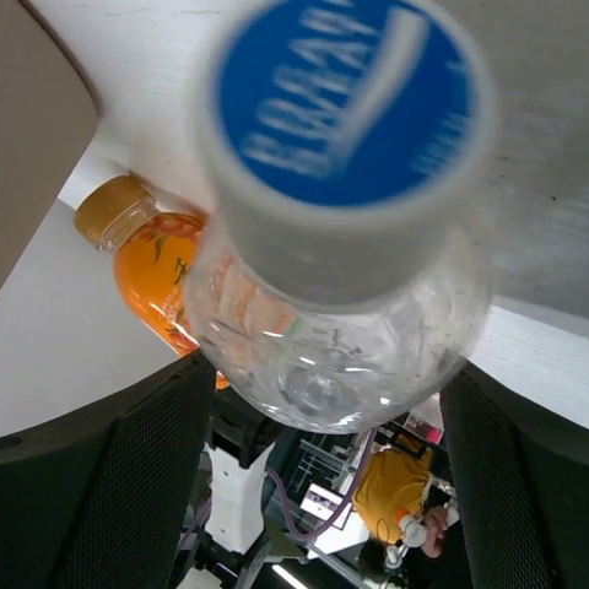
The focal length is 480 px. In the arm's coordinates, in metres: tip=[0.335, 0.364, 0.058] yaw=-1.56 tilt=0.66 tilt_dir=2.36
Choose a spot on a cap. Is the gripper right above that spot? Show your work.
Cap: pixel (347, 111)
Spot straight below the gripper: (391, 244)
Offset right in the image: about -0.010 m
Offset up in the image: about 0.077 m
Image right, in the arm's axes = (cos(yaw), sin(yaw)) = (cos(-1.56), sin(-1.56)) = (0.011, -1.000)
Image up, in the arm's axes = (-sin(yaw), cos(yaw)) = (1.000, 0.011)
Move = offset right * image right + offset up * image up = -0.010 * (0.011, -1.000) + 0.077 * (1.000, 0.011) = (0.077, 0.011) m
Goal = tip + move = (0.335, 0.364) + (0.077, 0.011) = (0.412, 0.375) m
Length of the move = sqrt(0.077^2 + 0.011^2) = 0.078 m
Lined up (within 0.02 m)? 0.078 >= 0.02, so no
